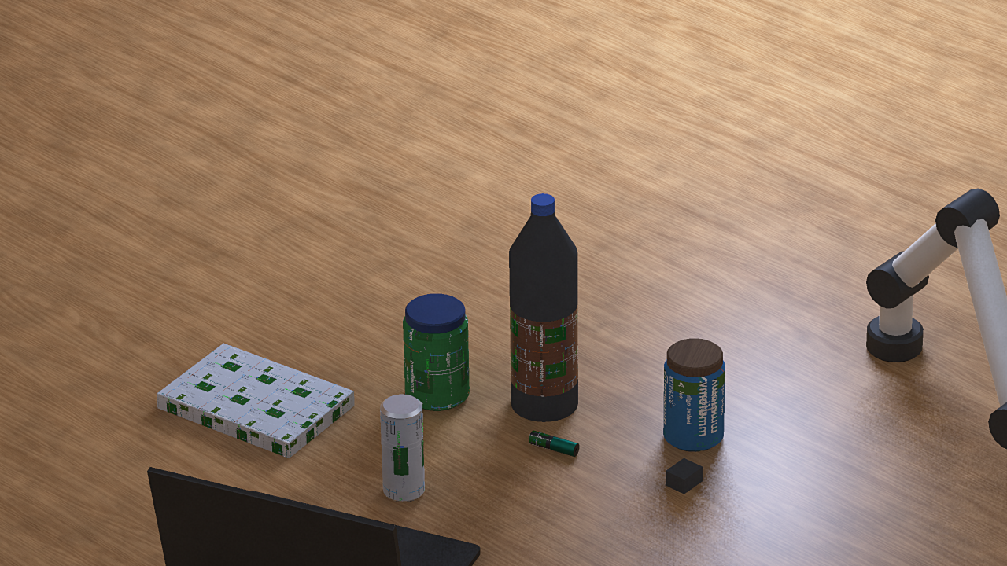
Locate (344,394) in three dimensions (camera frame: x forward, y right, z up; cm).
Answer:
(504.4, -20.8, -14.5)

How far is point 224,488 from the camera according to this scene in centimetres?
455.3

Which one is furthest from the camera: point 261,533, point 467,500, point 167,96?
point 167,96

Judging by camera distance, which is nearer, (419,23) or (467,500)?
(467,500)

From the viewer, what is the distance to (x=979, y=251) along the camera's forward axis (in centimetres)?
490.7

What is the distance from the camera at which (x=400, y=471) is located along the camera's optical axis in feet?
15.902

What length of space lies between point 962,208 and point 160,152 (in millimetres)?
1294

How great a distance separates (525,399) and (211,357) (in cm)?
43.2

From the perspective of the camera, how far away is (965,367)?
512.3 centimetres

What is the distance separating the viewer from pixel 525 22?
5.960 m

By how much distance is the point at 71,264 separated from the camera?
5373 millimetres

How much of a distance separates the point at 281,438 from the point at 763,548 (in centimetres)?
64.5

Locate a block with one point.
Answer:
(684, 475)

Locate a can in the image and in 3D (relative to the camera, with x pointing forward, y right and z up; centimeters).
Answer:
(402,448), at (482.8, -12.6, -20.7)

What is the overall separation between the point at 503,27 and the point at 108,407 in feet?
3.810

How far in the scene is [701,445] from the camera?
194.98 inches

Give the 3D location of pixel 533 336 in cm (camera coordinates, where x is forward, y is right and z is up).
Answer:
(495.9, 3.8, -6.9)

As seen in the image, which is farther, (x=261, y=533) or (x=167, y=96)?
(x=167, y=96)

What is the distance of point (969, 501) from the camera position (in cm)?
486.4
